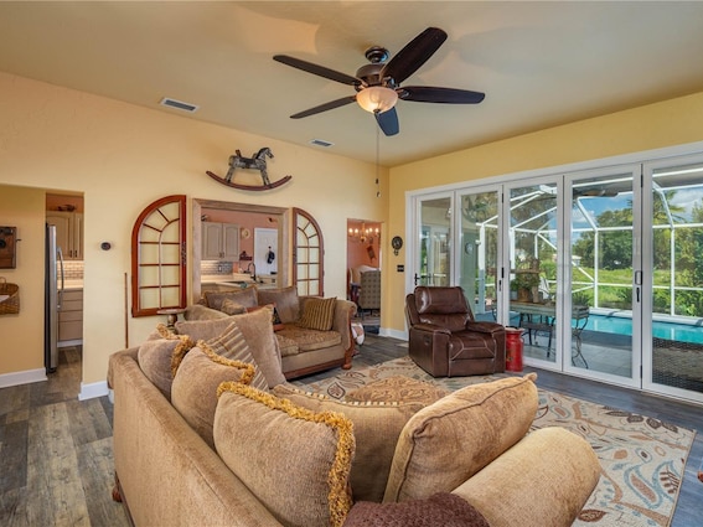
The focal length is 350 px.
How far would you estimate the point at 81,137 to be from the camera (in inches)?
141

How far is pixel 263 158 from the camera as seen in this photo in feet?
15.0

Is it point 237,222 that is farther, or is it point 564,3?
point 237,222

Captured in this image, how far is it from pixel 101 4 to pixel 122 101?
1669 millimetres

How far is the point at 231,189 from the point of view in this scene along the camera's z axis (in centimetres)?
454

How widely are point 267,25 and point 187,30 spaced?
1.90ft

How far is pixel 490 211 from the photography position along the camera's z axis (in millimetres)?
4908

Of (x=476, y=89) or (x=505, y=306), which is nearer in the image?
(x=476, y=89)

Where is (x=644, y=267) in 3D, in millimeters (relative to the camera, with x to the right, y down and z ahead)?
(3054, 38, 3574)

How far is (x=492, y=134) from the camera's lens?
4468mm

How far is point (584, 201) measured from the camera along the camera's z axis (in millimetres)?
4027

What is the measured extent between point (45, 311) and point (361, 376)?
364 centimetres

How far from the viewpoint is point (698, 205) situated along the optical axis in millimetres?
3289

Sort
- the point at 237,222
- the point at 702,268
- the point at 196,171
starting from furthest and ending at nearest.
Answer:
1. the point at 237,222
2. the point at 196,171
3. the point at 702,268

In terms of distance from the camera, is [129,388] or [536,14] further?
[536,14]

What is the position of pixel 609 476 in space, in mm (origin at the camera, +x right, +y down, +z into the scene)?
(1616, 1334, 2154)

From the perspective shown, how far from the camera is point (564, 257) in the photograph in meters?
4.14

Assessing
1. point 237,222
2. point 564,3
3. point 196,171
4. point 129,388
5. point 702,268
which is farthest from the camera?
point 237,222

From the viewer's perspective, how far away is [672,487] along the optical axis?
204 centimetres

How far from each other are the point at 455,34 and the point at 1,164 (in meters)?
3.96

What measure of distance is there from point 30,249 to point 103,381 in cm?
174

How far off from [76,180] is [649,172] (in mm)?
5750

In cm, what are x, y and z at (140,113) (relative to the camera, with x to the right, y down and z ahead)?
(-225, -161, 389)
